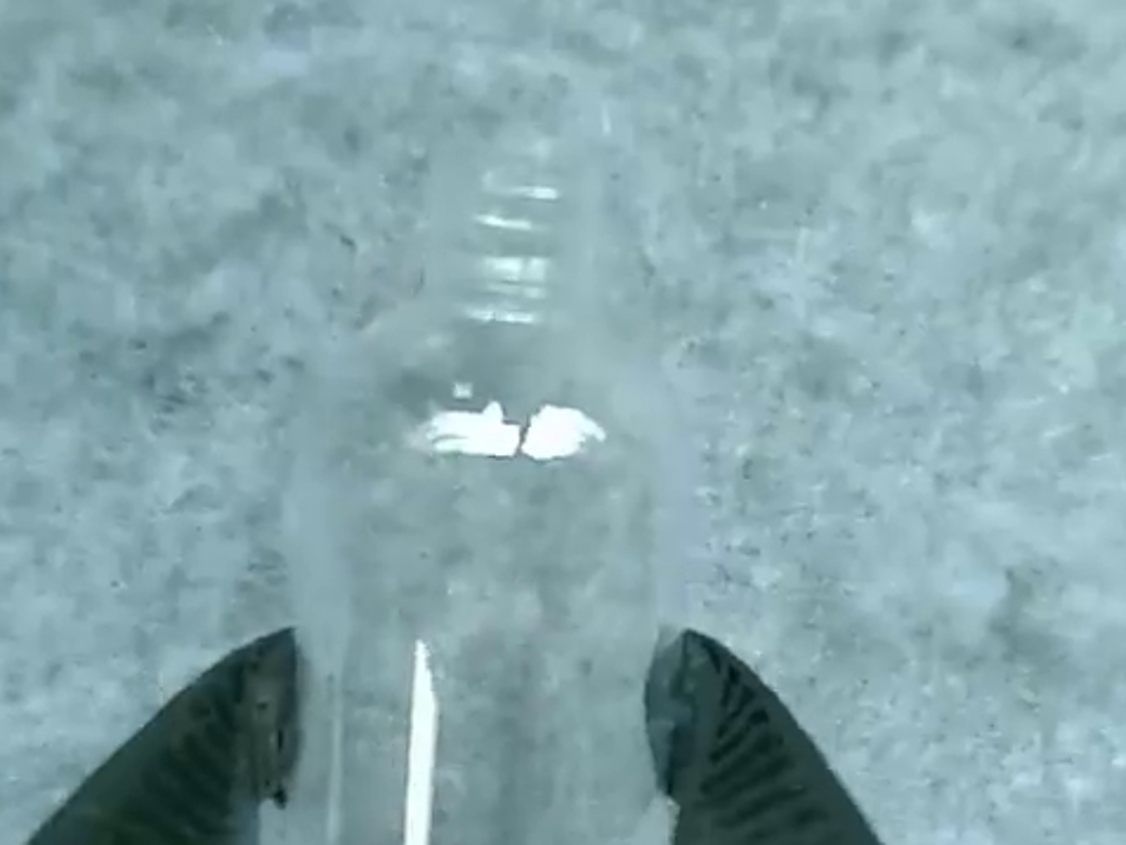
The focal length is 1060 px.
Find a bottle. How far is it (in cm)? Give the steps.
Pixel: (482, 511)
Opposite edges: (293, 553), (664, 553)
Span in pixels = 664 - 293 = 371 px
Real span ≈ 4.5 cm
Depth = focal length × real span / span in pixels = 1060 × 4.5 / 371 = 12.9 cm
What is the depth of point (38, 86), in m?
0.12
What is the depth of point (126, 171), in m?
0.12
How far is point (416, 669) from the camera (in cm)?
12.8
